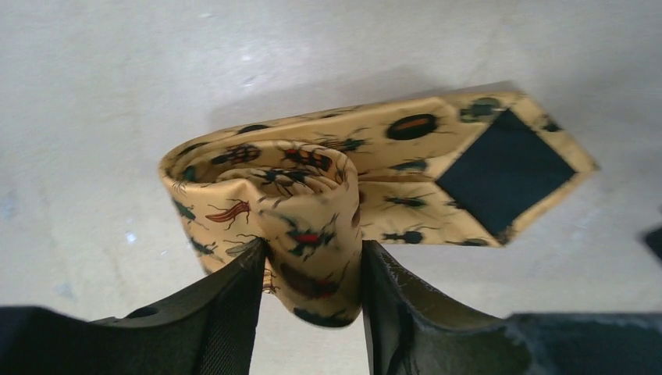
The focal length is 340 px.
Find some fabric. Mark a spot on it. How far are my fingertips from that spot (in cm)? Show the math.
Where the fingertips would meet: at (318, 247), depth ~ 14.8 cm
Fabric: at (439, 169), depth ~ 15.8 cm
Ahead = object depth - fingertip depth = 15.8 - 14.8 = 1.0 cm
Right of the fingertips ~ 5.7 cm
Down from the fingertips ~ -3.5 cm
Total distance = sqrt(ahead**2 + right**2 + down**2) = sqrt(1.0**2 + 5.7**2 + (-3.5)**2) = 6.8 cm
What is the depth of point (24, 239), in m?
0.23
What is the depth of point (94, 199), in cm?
20.4
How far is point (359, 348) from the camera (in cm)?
22.3
